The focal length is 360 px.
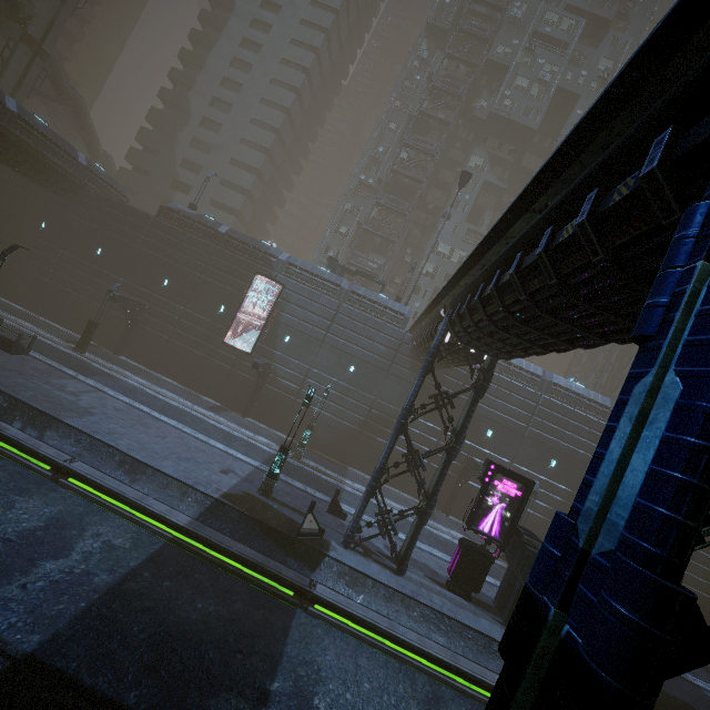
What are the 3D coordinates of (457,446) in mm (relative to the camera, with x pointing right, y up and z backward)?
(4462, -3980, -15438)

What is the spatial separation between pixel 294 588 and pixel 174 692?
5.01 m

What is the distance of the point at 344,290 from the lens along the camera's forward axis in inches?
1187

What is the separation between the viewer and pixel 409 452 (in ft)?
51.3

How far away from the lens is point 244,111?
46312mm

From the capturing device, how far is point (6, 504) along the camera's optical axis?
1087cm

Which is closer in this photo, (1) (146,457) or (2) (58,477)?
(2) (58,477)

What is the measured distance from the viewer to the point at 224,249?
30.9m

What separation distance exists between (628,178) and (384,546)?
56.9 feet

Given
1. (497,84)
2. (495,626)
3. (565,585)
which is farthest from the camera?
(497,84)

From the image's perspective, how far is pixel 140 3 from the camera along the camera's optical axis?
74.6 meters

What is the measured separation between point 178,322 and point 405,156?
1361 inches

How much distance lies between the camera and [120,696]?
7.39 meters

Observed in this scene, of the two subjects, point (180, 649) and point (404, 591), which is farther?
point (404, 591)

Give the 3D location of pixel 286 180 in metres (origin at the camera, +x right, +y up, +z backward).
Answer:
(-10.44, 26.75, -54.34)

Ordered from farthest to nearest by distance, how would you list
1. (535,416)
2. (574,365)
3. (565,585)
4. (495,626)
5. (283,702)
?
1. (574,365)
2. (535,416)
3. (495,626)
4. (283,702)
5. (565,585)

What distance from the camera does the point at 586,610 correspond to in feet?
8.07

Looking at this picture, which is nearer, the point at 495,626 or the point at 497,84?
the point at 495,626

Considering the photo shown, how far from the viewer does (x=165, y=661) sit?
848cm

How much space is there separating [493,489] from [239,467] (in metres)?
12.7

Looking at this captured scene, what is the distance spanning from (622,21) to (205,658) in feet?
240

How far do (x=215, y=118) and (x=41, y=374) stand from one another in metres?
42.3

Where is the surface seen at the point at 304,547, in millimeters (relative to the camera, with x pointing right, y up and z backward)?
(-2033, -7752, -14297)
